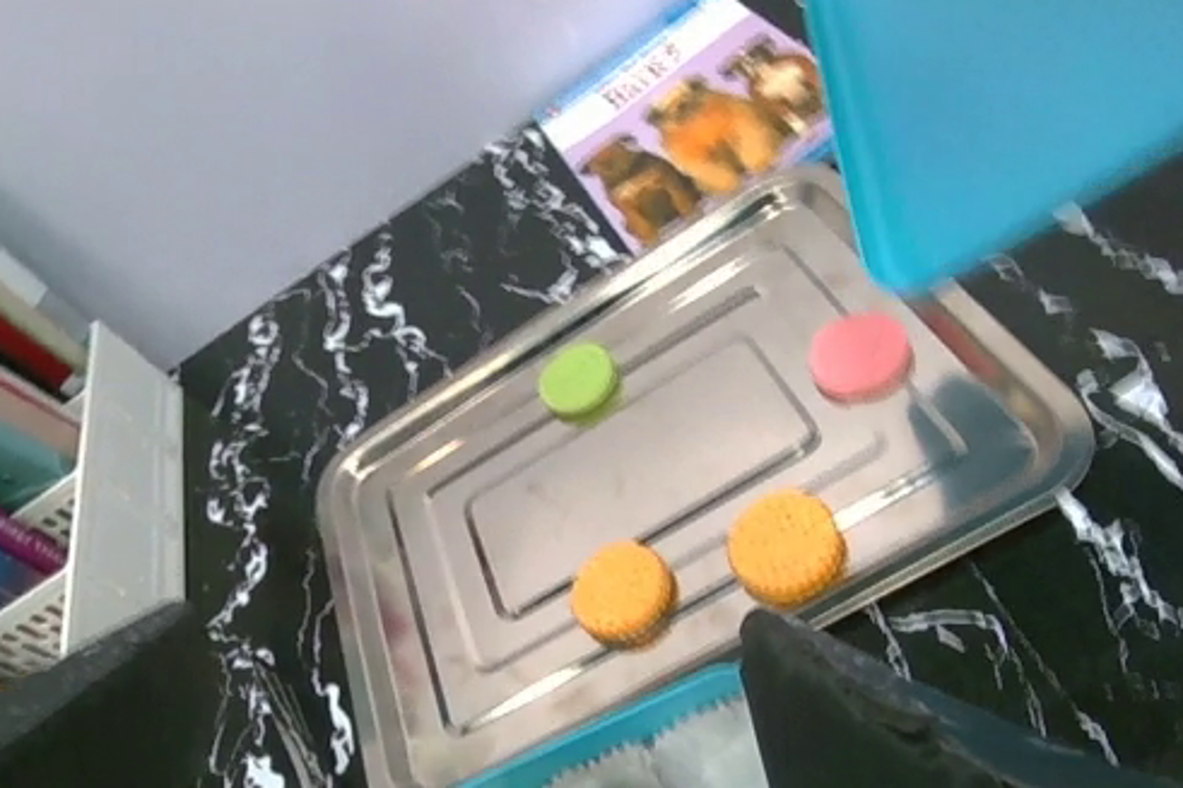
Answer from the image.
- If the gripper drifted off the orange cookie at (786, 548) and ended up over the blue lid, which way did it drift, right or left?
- right
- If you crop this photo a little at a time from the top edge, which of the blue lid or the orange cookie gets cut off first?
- the blue lid
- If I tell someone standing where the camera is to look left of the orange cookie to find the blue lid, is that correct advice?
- no
